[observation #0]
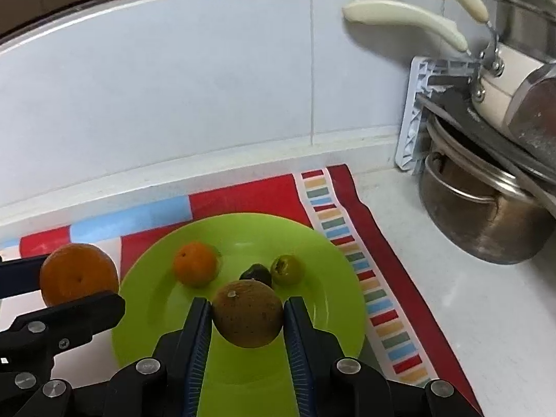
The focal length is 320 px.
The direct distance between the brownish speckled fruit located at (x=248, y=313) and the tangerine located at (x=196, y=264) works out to 0.172 meters.
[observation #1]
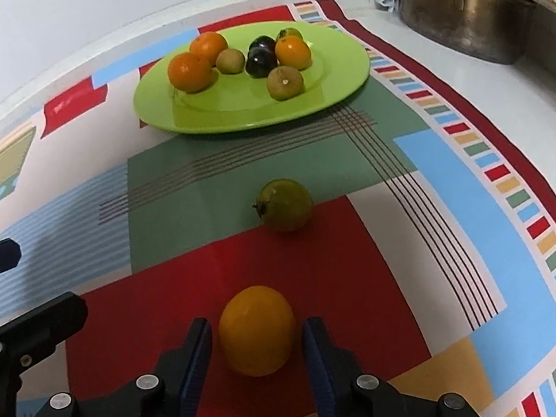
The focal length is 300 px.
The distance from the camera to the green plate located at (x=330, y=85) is 0.204 meters.
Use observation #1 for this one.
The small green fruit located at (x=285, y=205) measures 0.028 meters across.
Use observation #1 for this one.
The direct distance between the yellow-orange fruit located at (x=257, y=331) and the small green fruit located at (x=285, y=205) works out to 0.065 meters.
